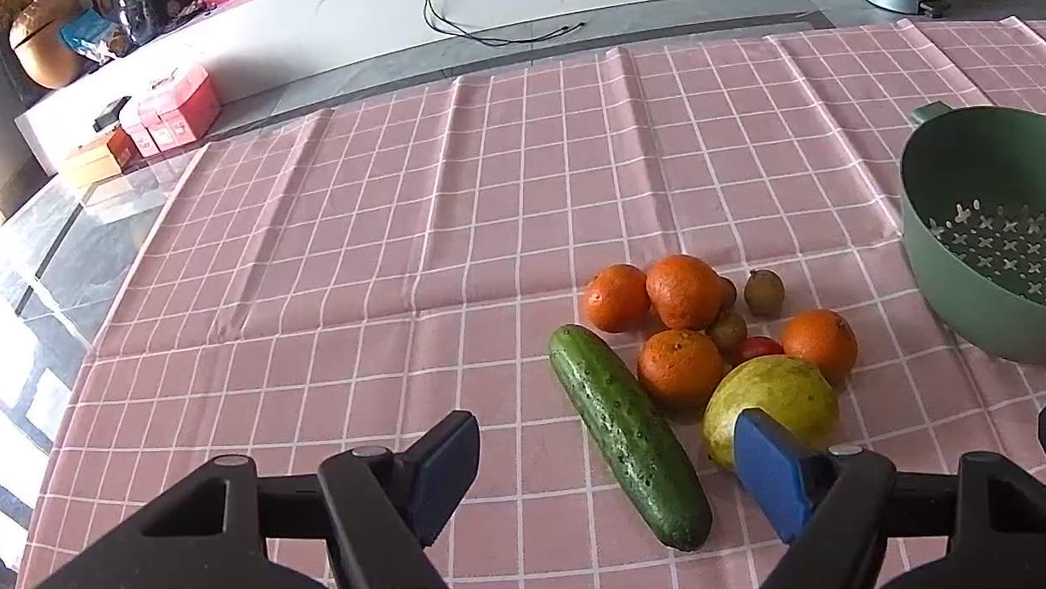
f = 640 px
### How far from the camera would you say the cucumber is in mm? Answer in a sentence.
From where the picture was taken, the cucumber is about 299 millimetres away.

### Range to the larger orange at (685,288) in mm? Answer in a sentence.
The larger orange at (685,288) is at a depth of 353 millimetres.

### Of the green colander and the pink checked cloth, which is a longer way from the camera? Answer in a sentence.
Between the pink checked cloth and the green colander, the one that lies farther from the camera is the pink checked cloth.

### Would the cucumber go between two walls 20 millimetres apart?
no

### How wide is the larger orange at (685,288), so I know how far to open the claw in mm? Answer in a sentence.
Side to side, the width of the larger orange at (685,288) is about 44 millimetres.

